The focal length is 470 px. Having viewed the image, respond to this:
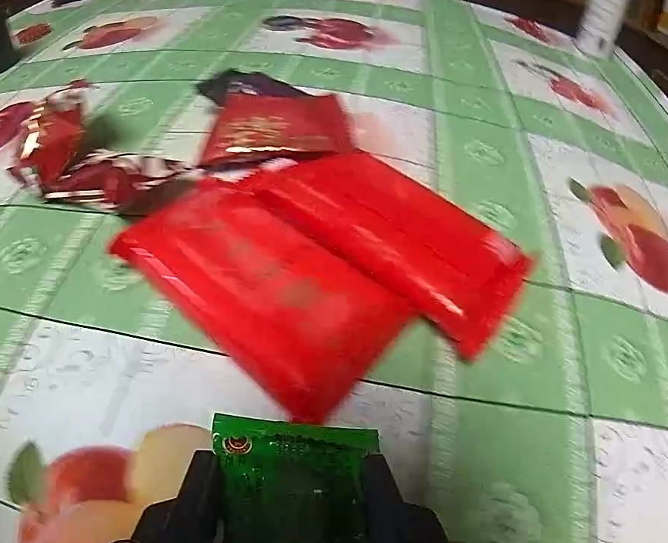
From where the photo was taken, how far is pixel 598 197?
237mm

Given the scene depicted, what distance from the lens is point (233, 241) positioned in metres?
0.16

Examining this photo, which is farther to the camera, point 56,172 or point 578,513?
point 56,172

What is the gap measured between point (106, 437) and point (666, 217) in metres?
0.32

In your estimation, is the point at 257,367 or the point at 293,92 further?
the point at 293,92

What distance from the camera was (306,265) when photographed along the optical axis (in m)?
0.15

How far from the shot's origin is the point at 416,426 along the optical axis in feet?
0.44

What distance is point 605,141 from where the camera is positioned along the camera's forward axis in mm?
292

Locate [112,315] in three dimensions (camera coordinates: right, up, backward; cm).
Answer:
(-7.8, -1.4, -15.0)

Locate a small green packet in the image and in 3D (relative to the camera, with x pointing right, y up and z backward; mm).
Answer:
[293, 507], at (-9, -57, -102)

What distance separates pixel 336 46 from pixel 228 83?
138mm

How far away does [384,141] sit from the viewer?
24.0 cm

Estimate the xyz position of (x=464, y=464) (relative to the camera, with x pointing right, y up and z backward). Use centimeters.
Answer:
(4.0, -5.6, -12.7)

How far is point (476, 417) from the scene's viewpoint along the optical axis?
0.14m

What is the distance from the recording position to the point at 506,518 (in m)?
0.12

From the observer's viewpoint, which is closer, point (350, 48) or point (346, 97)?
point (346, 97)

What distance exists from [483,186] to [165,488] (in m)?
0.19

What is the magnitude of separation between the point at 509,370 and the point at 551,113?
0.24 meters
